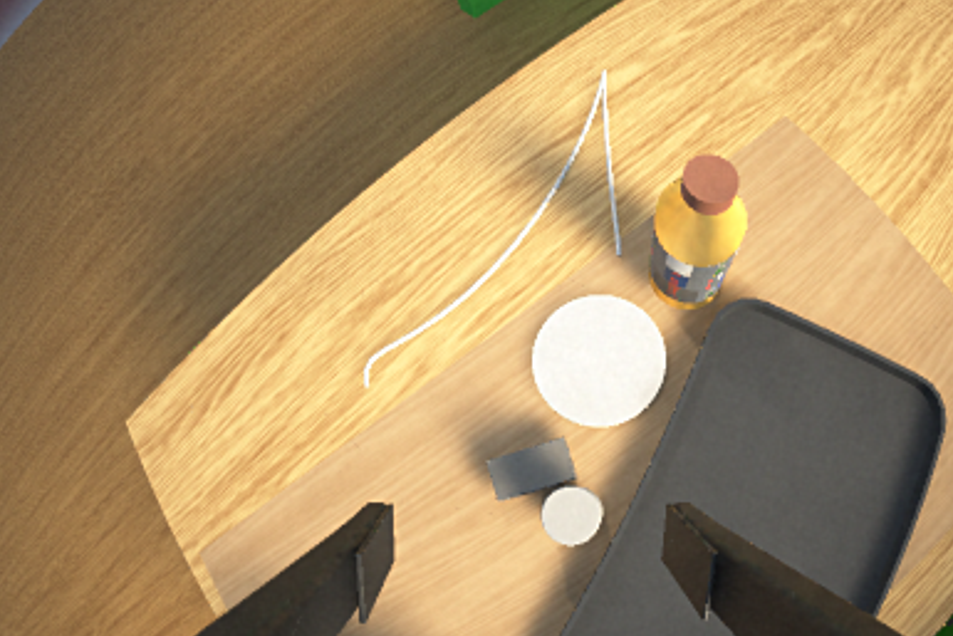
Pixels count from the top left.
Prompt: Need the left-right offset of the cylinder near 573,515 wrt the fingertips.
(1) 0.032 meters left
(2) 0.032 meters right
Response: 2

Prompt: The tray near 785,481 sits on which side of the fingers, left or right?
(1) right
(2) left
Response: 1

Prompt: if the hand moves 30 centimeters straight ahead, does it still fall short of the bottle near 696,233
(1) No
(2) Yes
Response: 1

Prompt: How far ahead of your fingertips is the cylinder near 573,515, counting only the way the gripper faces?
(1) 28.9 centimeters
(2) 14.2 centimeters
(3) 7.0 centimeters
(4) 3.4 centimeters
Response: 2

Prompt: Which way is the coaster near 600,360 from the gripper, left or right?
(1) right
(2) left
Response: 1

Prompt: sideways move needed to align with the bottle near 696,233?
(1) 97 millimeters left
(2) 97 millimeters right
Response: 2

